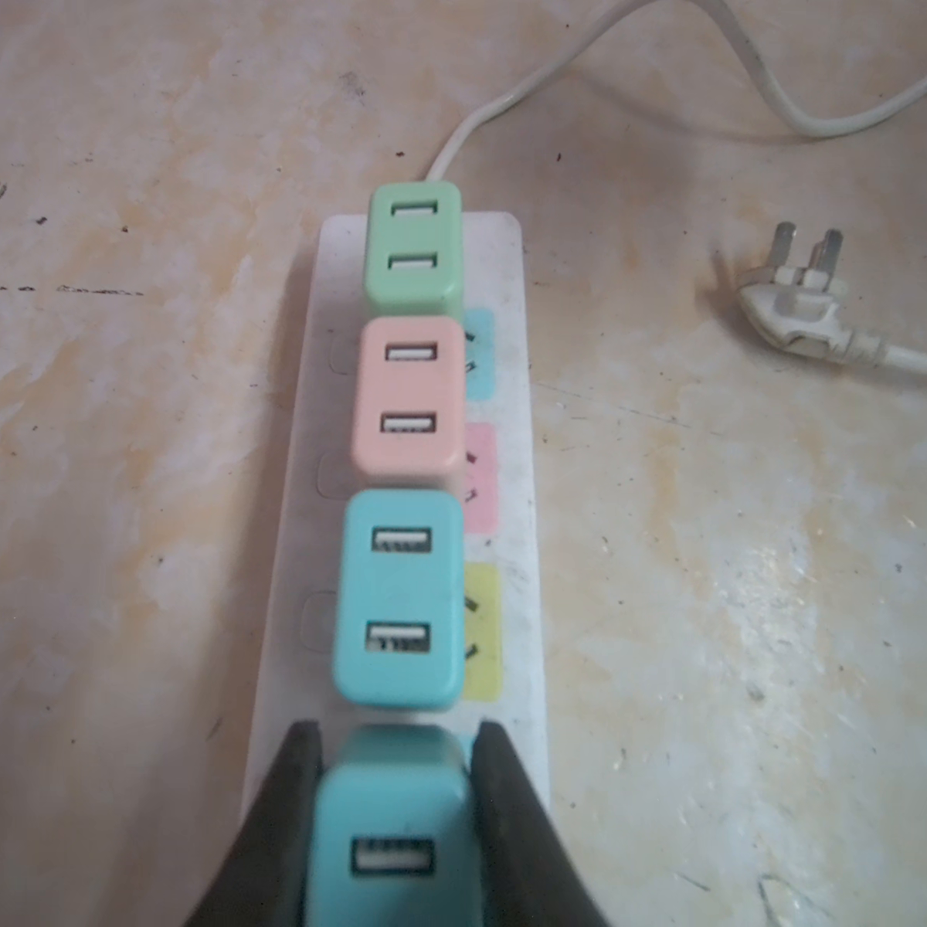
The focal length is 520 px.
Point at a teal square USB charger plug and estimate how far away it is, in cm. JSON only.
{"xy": [390, 820], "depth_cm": 7.7}
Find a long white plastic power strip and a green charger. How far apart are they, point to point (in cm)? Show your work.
Long white plastic power strip: at (515, 481), depth ≈ 15.9 cm
Green charger: at (415, 249), depth ≈ 13.4 cm
Offset in the image plane ≈ 6.5 cm
Depth offset = 15.9 − 13.4 = 2.5 cm
Total distance = √(offset in the image plane² + depth offset²) = √(6.5² + 2.5²) = 7.0 cm
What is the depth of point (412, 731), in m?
0.10
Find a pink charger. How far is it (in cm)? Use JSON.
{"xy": [407, 402], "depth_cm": 11.8}
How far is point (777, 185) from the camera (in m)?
0.23
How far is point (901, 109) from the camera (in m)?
0.24
